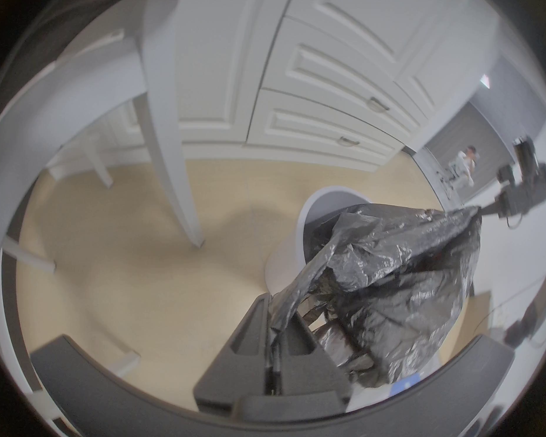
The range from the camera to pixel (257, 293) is 13.8 inches.
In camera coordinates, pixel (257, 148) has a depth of 19.6 inches.
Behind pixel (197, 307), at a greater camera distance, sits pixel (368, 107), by 3.8 inches.
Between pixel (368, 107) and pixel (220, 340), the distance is 31.2 inches.
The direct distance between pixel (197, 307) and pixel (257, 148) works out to 19.9 inches.
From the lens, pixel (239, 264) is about 14.5 inches away.
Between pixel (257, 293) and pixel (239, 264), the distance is 3.3 inches.
